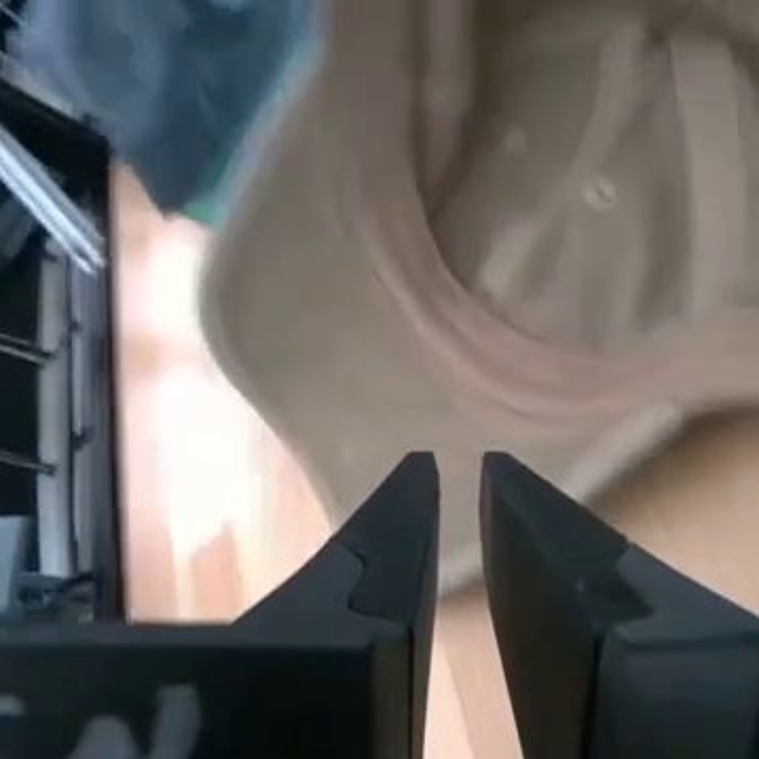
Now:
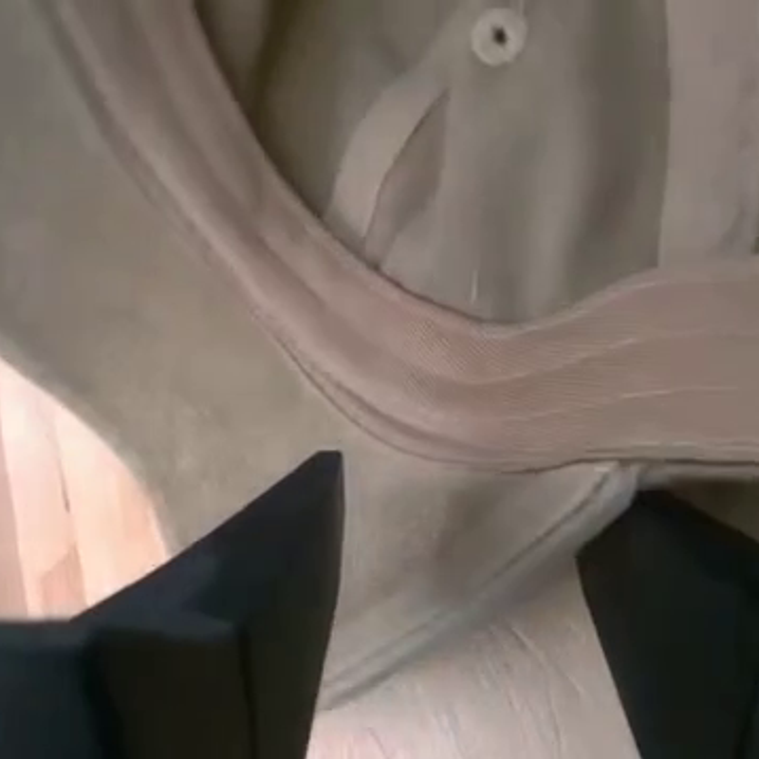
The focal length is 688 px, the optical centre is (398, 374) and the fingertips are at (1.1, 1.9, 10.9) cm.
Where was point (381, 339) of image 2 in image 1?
[513, 365]
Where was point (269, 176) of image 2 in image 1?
[442, 269]
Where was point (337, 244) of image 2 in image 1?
[484, 311]
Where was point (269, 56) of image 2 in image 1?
[448, 190]
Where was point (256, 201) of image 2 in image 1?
[433, 283]
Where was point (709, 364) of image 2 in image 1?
[709, 359]
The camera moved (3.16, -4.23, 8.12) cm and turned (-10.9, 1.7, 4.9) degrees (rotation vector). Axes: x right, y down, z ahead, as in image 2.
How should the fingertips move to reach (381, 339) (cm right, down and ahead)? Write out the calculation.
In image 1: (513, 365)
Lens distortion: small
Corrected for the turn = (513, 365) rotated by (10.9, -1.7, -4.9) degrees = (488, 223)
Disparity in y = 223 - 339 = -116 px
Pixels from centre = 223 - 374 = -151 px
Depth = (focal length · move down - pixels from centre · move ahead) / disparity = (688 · (-4.23) - (-151) · 8.12) / (-116) = (-2910.24 - (-1226.12)) / (-116) = -1684.12 / (-116) = 14.5 cm
Right of the camera = (x - centre x) · depth / focal length = (381 - 398) · 14.5 / 688 = -0.4 cm
Down from the camera = (y - centre y) · depth / focal length = (339 - 374) · 14.5 / 688 = -0.7 cm
Offset = (right, down, depth) - fingertips = (-0.4, -0.7, 14.5) - (1.1, 1.9, 10.9) = (-1.5, -2.6, 3.6) cm
Between the fingers? no
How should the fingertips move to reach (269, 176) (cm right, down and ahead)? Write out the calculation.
In image 1: (442, 269)
Lens distortion: small
Corrected for the turn = (442, 269) rotated by (10.9, -1.7, -4.9) degrees = (408, 127)
Disparity in x = 408 - 269 = 139 px
Pixels from centre = 408 - 398 = 10 px
Depth = (focal length · move right - pixels from centre · move ahead) / disparity = (688 · 3.16 - 10 · 8.12) / 139 = (2174.08 - 81.2) / 139 = 2092.88 / 139 = 15.1 cm
Right of the camera = (x - centre x) · depth / focal length = (269 - 398) · 15.1 / 688 = -2.8 cm
Down from the camera = (y - centre y) · depth / focal length = (176 - 374) · 15.1 / 688 = -4.3 cm
Offset = (right, down, depth) - fingertips = (-2.8, -4.3, 15.1) - (1.1, 1.9, 10.9) = (-3.9, -6.2, 4.2) cm
Between the fingers? no
